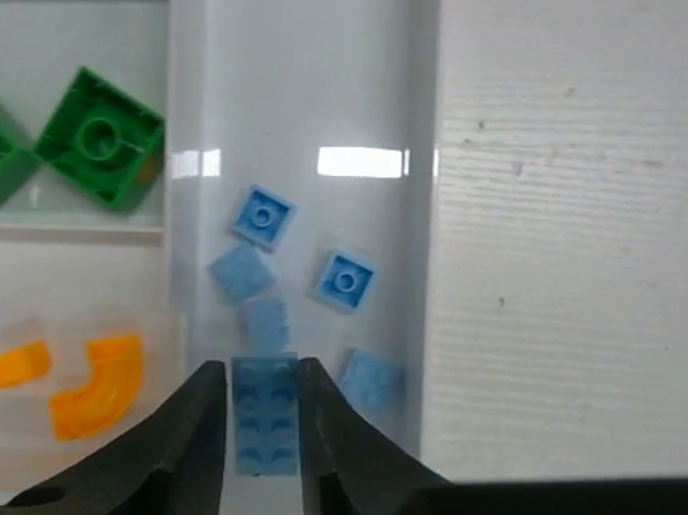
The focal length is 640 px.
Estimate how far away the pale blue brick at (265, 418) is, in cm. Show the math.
Real size ≈ 2.9 cm
Opposite edges: (264, 358), (266, 475)
Apparent size = sqrt((266 - 264)^2 + (475 - 358)^2) = 117 px
Distance = focal length * real size / apparent size = 640 * 2.9 / 117 = 15.9 cm
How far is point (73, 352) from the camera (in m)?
0.218
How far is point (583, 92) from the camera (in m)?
0.206
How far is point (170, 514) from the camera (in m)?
0.088
